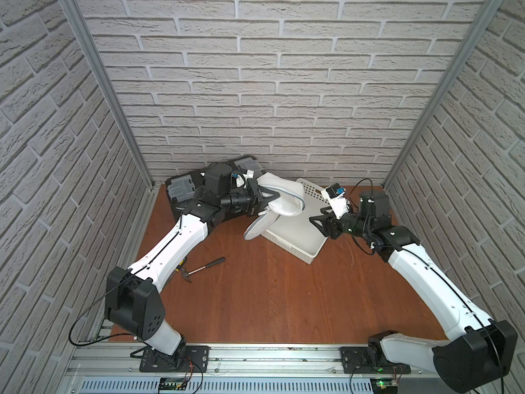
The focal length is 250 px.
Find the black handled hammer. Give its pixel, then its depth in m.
(185, 272), 0.927 m
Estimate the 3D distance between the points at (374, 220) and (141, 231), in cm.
92.1
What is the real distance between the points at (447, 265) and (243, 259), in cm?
73.3
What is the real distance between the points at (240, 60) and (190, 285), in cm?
80.5
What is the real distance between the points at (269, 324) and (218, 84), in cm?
85.6
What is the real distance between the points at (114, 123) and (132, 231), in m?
0.453
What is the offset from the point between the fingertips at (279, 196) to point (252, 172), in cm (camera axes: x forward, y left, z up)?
2.6, 8.2, 7.6
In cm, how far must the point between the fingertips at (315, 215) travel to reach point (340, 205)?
11.8
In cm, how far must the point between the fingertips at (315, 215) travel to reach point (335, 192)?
13.9
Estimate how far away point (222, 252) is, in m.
0.990
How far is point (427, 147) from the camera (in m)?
0.981
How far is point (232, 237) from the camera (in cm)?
103.9
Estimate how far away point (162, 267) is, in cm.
46.6
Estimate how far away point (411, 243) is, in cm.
53.1
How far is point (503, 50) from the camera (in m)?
0.675
